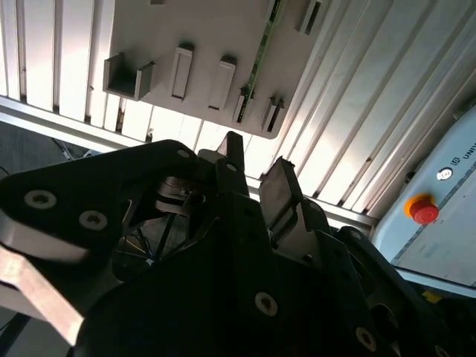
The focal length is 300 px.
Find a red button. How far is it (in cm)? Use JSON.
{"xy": [424, 212], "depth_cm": 34.7}
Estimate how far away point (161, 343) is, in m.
0.055
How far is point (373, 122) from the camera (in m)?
0.355
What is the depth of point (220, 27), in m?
0.303
